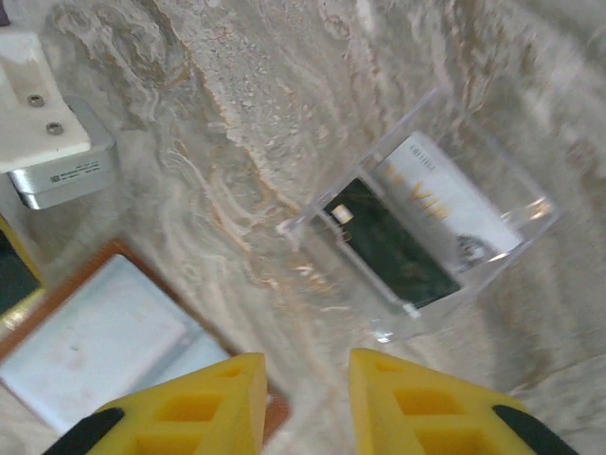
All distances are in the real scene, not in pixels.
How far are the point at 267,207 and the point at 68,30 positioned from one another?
0.18 m

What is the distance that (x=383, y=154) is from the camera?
0.872 ft

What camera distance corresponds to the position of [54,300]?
0.750 feet

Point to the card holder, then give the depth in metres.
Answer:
(390, 245), 0.221 metres

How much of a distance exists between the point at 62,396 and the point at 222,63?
0.24 metres

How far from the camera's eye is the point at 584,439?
0.26 metres

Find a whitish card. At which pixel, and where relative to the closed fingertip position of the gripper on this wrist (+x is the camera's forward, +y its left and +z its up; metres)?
(445, 194), offset (0.118, -0.080, 0.054)

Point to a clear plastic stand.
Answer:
[426,228]

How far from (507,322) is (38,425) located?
0.31m

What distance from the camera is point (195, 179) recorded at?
250mm

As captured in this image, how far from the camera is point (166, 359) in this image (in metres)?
0.23

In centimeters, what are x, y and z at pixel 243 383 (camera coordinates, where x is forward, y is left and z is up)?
(7.3, 1.2, -3.1)

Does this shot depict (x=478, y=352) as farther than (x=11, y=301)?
Yes

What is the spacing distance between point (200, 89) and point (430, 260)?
0.19 m

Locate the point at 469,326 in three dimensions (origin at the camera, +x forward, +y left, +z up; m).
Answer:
(0.260, -0.117, -0.070)

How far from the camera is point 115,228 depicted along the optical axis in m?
0.24

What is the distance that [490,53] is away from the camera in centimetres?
29.2

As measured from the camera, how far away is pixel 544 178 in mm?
283

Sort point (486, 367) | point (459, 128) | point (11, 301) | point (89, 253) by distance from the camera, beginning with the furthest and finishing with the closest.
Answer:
point (459, 128) > point (486, 367) > point (89, 253) > point (11, 301)

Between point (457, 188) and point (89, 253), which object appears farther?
point (89, 253)
